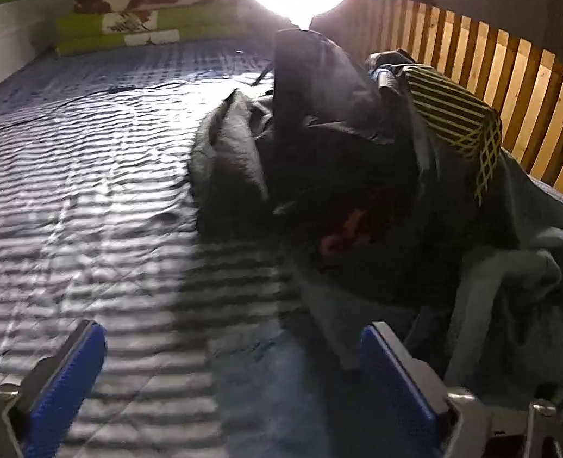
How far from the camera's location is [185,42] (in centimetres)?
122.0

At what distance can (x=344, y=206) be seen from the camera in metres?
0.334

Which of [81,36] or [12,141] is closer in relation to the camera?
[12,141]

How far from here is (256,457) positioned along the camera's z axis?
22.5cm

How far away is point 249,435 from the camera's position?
0.239 m

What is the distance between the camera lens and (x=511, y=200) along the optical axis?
25.8cm

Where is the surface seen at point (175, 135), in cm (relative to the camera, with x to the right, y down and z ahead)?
(-19.1, -17.3, 58.3)

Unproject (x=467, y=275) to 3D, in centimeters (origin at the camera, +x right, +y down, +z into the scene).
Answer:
(16.5, 3.9, 26.3)

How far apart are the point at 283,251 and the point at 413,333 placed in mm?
175

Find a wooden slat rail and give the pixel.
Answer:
(528, 97)

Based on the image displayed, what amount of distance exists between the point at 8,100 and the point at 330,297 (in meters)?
1.157

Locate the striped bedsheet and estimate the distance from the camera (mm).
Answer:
(38, 234), 372 mm

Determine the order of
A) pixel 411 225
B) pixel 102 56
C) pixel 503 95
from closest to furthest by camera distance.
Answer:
pixel 411 225 < pixel 503 95 < pixel 102 56

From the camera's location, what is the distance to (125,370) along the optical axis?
267 mm

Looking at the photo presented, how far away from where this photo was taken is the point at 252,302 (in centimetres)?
34.1

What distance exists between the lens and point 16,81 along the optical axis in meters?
0.959

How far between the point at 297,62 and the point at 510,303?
358 mm

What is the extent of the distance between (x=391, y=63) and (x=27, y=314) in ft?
1.709

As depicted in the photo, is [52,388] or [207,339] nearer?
[52,388]
